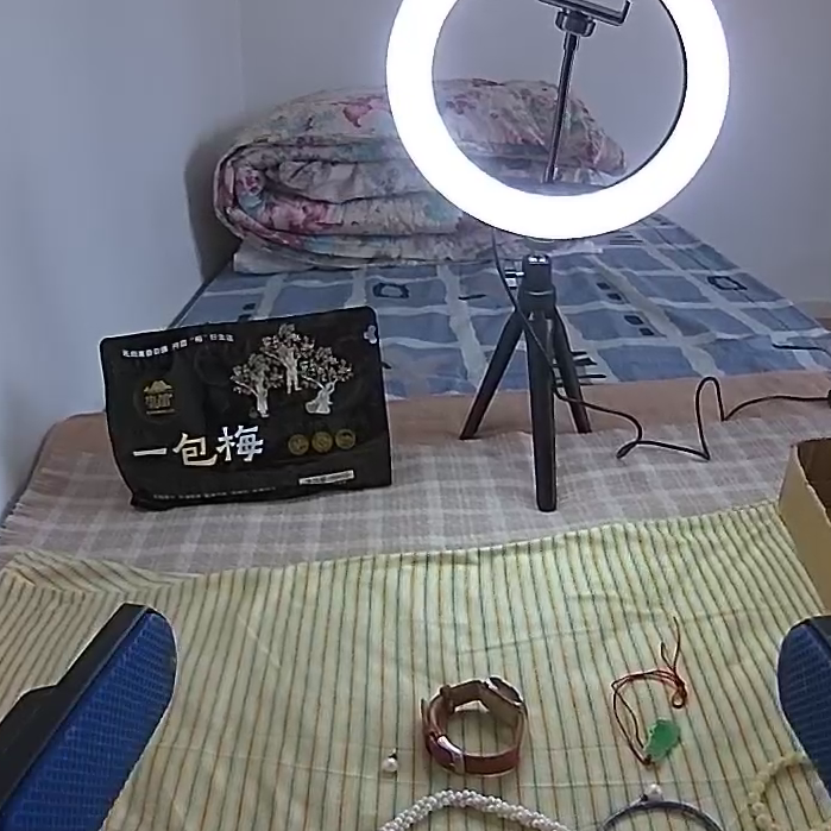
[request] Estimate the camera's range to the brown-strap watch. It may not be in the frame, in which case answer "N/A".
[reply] 386 mm.
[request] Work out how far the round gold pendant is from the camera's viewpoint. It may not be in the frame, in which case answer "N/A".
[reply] N/A
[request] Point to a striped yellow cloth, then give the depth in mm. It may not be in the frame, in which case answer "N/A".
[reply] (255,705), 391 mm
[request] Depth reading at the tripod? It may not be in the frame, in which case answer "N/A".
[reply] 598 mm.
